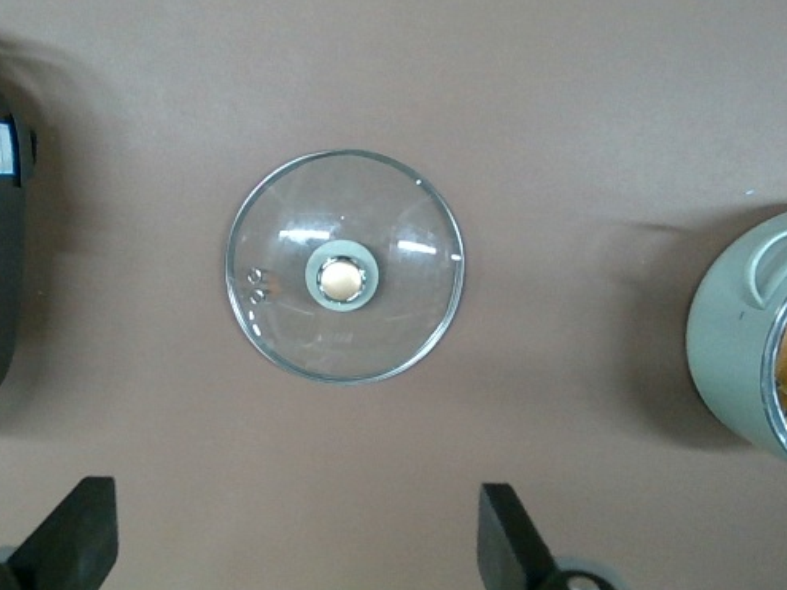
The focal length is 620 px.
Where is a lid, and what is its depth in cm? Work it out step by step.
Position in the image: (344, 252)
Edge pixels: (226, 266), (463, 266)
Size in the image = 463 − 226 = 237 px
Actual size ≈ 24.2 cm
Distance = focal length × actual size ÷ size in the image = 620 × 24.2 ÷ 237 = 63.3 cm
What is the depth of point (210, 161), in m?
0.618
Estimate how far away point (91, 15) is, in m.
0.598
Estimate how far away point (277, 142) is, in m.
0.614
